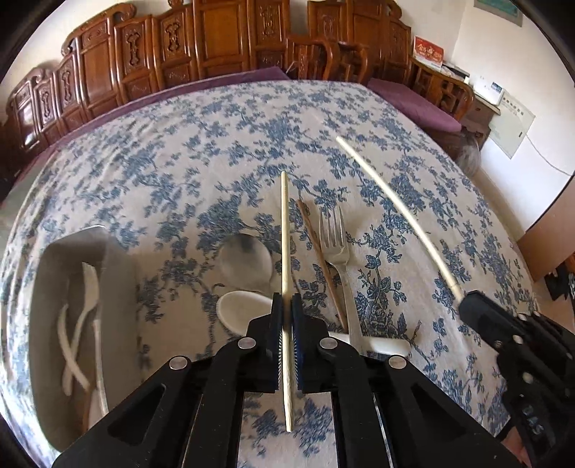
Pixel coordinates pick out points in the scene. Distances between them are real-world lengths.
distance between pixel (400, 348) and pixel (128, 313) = 23 centimetres
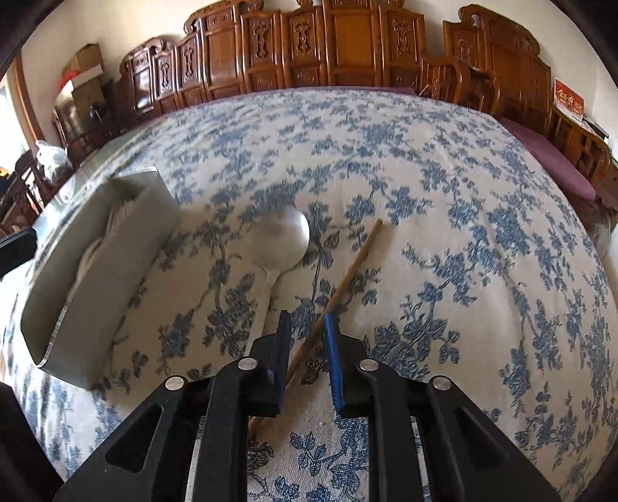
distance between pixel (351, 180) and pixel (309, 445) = 22 centimetres
